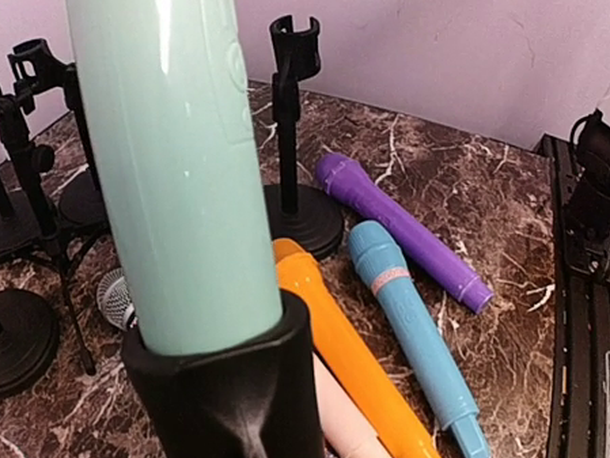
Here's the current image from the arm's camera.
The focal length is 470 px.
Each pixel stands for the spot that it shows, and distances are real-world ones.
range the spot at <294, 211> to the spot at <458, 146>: 0.296 m
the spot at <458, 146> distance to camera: 0.626 m
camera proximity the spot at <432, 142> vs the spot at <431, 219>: The spot at <431, 219>
